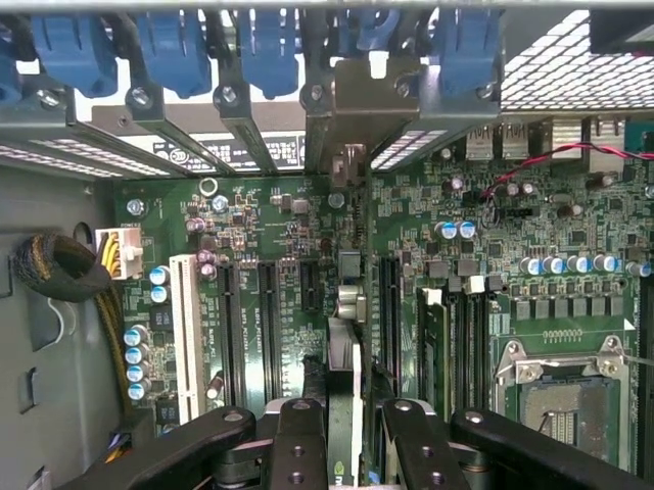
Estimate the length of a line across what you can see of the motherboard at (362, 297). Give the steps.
Actual span ≈ 27.6 cm
Opposite edges: (123, 282), (640, 315)
Span in the image = √((640 − 123)² + (315 − 282)²) = 518 px
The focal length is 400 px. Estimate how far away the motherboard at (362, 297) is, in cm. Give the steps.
Distance from the camera = focal length × actual span / span in the image = 400 × 27.6 / 518 = 21.3 cm
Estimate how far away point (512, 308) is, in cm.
21.4
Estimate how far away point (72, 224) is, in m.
0.17
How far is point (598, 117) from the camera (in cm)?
17.6
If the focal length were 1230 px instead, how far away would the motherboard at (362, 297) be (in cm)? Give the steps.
Distance from the camera = focal length × actual span / span in the image = 1230 × 27.6 / 518 = 65.5 cm
